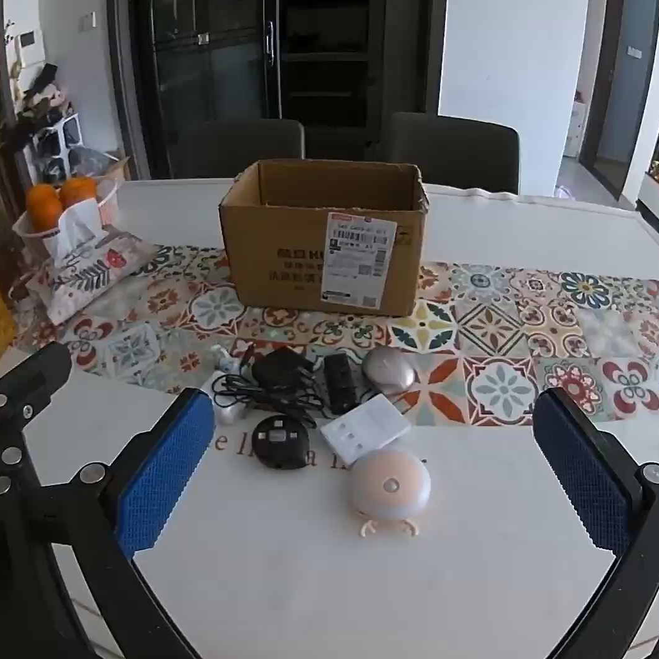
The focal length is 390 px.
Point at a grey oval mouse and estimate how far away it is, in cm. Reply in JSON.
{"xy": [390, 370], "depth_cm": 39.2}
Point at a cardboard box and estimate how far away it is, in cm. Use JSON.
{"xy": [279, 209], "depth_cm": 41.0}
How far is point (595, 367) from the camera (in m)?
0.427
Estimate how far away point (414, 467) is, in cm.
30.3
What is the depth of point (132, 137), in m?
1.617
